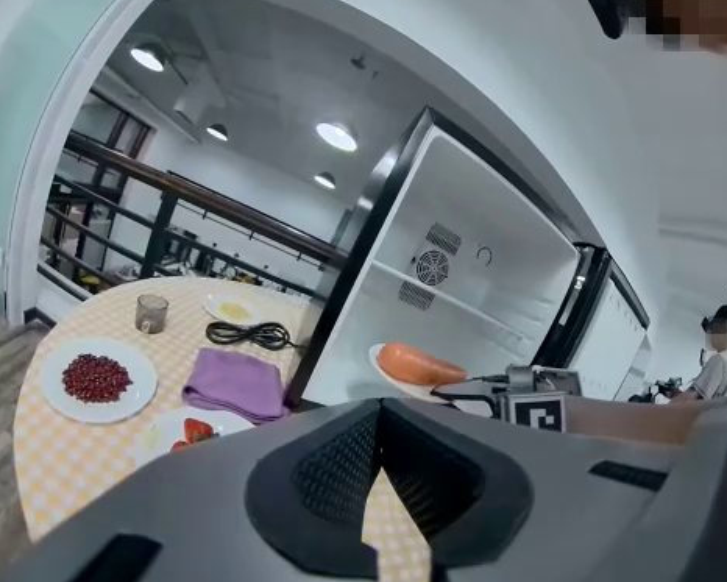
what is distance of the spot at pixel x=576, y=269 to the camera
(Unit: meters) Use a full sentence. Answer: From where the picture was taken, the spot at pixel x=576, y=269 is about 0.33 metres away.
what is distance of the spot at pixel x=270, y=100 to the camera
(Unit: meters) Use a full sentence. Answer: From where the picture was taken, the spot at pixel x=270, y=100 is about 3.21 metres away.
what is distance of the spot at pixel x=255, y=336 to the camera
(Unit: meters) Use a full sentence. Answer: From where the picture was taken, the spot at pixel x=255, y=336 is about 0.45 metres away.
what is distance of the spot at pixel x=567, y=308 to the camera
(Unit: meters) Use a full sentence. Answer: From where the picture was taken, the spot at pixel x=567, y=308 is about 0.34 metres away.
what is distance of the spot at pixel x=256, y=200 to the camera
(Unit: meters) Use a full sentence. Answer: From where the picture was taken, the spot at pixel x=256, y=200 is about 4.35 metres away.
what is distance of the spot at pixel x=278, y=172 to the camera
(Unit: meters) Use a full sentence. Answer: From where the picture was taken, the spot at pixel x=278, y=172 is about 4.29 metres away.
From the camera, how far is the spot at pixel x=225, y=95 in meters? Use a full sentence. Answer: The camera's distance to the spot at pixel x=225, y=95 comes out to 3.27 metres.
